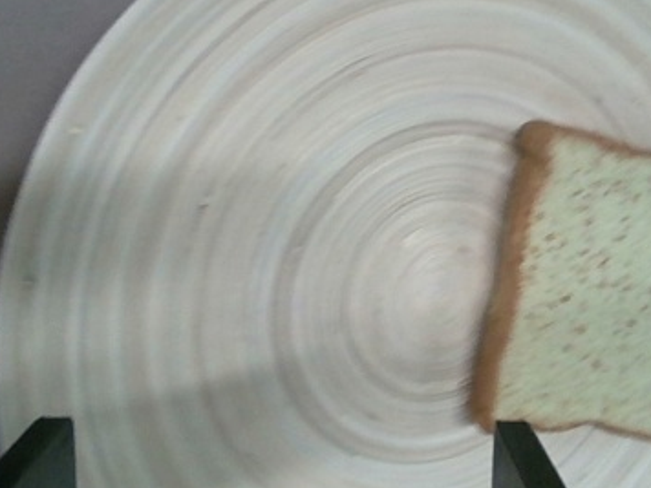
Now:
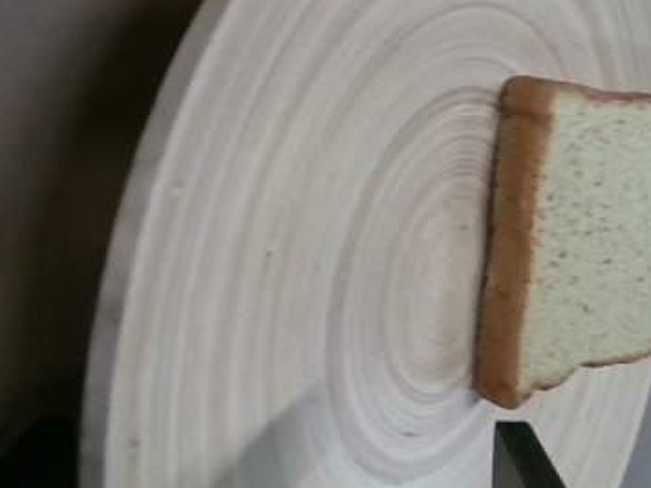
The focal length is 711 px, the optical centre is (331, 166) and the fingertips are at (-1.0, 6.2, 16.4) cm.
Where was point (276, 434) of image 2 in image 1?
[205, 357]
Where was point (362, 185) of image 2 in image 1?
[323, 180]
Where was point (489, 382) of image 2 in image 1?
[475, 404]
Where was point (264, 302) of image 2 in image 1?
[196, 240]
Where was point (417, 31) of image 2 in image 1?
[389, 63]
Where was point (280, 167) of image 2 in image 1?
[212, 142]
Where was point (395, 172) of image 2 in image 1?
[368, 178]
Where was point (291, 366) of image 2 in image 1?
[227, 303]
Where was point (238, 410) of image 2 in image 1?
[160, 317]
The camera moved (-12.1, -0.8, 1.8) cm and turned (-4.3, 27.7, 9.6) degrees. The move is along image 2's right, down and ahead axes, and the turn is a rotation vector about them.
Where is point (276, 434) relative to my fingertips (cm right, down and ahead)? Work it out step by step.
Match in image 1: (205, 357)
Lens distortion: small
Without the rotation = (205, 357) rotated by (4.3, -27.7, -9.6) degrees = (-169, 391)
Disparity in x = -169 − 276 = -445 px
Pixels from centre = -169 − 331 = -500 px
Depth = (focal length × move right − pixels from centre × move ahead) ÷ disparity = (711 × (-12.1) − (-500) × 1.8) ÷ (-445) = (-8603.1 − (-900)) ÷ (-445) = -7703.1 ÷ (-445) = 17.3 cm
Right of the camera = (x − centre x) × depth ÷ focal length = (276 − 331) × 17.3 ÷ 711 = -1.3 cm
Down from the camera = (y − centre y) × depth ÷ focal length = (434 − 166) × 17.3 ÷ 711 = 6.5 cm
Offset = (right, down, depth) − fingertips = (-1.3, 6.5, 17.3) − (-1.0, 6.2, 16.4) = (-0.3, 0.3, 0.9) cm
Between the fingers? maybe
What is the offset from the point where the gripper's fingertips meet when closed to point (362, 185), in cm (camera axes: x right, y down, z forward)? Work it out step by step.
Match in image 1: (323, 180)
Lens distortion: small
Without the rotation = (323, 180) rotated by (4.3, -27.7, -9.6) degrees = (-53, 157)
Disparity in x = -53 − 362 = -415 px
Pixels from centre = -53 − 331 = -384 px
Depth = (focal length × move right − pixels from centre × move ahead) ÷ disparity = (711 × (-12.1) − (-384) × 1.8) ÷ (-415) = (-8603.1 − (-691.2)) ÷ (-415) = -7911.9 ÷ (-415) = 19.1 cm
Right of the camera = (x − centre x) × depth ÷ focal length = (362 − 331) × 19.1 ÷ 711 = 0.8 cm
Down from the camera = (y − centre y) × depth ÷ focal length = (185 − 166) × 19.1 ÷ 711 = 0.5 cm
Offset = (right, down, depth) − fingertips = (0.8, 0.5, 19.1) − (-1.0, 6.2, 16.4) = (1.8, -5.7, 2.7) cm
Between the fingers? no
